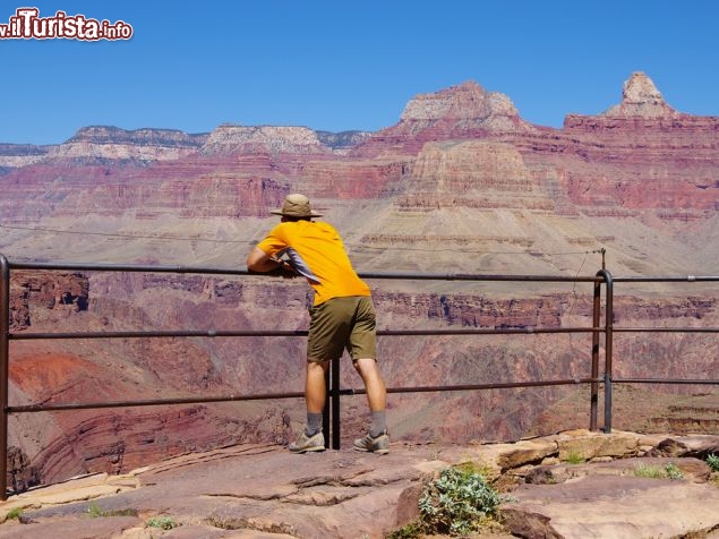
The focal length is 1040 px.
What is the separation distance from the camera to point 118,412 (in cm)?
4987

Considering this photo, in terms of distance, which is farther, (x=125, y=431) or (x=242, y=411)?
(x=242, y=411)

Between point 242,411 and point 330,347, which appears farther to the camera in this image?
point 242,411

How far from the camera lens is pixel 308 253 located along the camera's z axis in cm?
709

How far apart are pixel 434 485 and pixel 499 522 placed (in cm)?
47

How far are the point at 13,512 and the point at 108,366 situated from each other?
182ft

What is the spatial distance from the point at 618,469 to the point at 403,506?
1932 millimetres

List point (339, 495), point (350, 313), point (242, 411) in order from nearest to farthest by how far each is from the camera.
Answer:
1. point (339, 495)
2. point (350, 313)
3. point (242, 411)

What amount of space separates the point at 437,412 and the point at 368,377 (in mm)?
72806

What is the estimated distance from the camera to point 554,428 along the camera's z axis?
29.7 metres

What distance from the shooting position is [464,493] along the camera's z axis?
231 inches

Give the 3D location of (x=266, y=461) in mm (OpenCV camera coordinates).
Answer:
(-621, 1285, 6976)

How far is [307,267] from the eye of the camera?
23.2 ft

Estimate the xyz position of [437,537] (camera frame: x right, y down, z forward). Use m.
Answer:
(0.43, 1.48, 5.75)

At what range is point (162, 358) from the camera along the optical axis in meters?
75.0

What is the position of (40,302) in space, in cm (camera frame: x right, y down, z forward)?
(-2310, 242, 7556)

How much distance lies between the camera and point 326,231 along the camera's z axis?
7.26 meters

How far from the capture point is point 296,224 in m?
7.17

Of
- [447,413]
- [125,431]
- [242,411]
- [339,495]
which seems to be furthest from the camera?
[447,413]

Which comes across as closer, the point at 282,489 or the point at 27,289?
the point at 282,489

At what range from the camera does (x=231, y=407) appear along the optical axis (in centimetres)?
5992

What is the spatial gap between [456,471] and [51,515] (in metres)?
2.35

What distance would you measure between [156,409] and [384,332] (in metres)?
45.1
